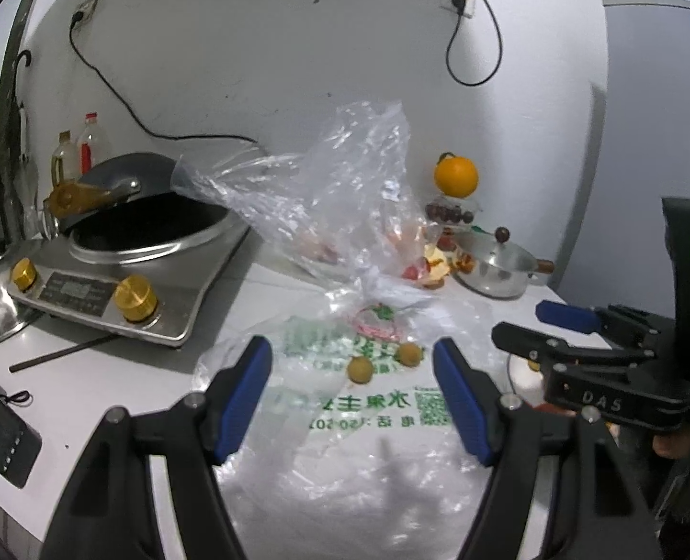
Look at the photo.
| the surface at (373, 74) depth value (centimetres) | 52.0 |
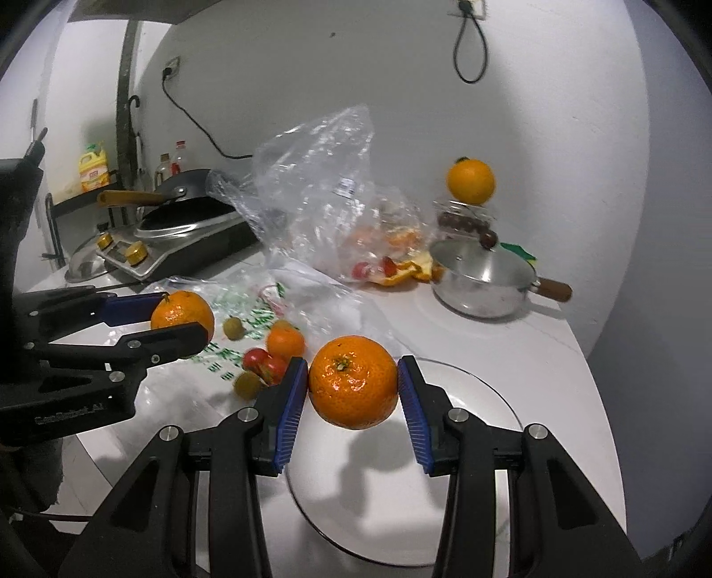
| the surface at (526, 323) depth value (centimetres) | 33.3 |
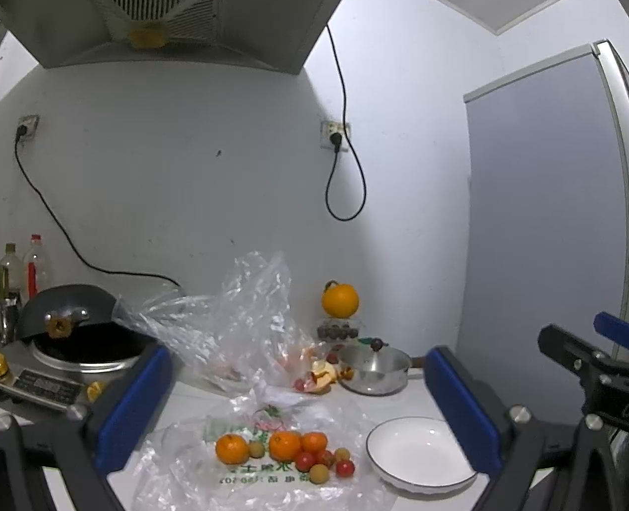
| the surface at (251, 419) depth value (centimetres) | 41.0 |
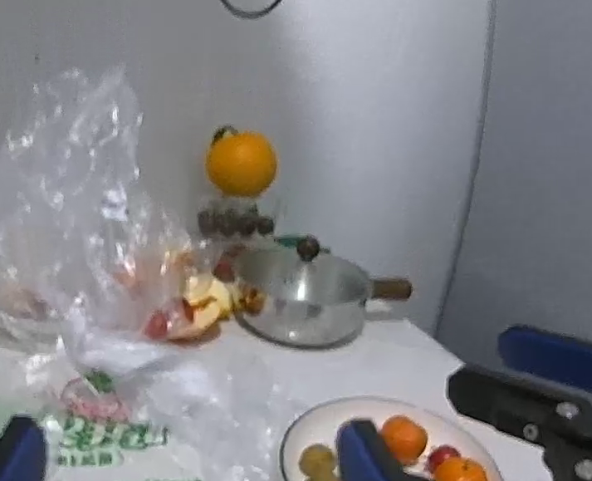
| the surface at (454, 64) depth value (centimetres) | 93.0 |
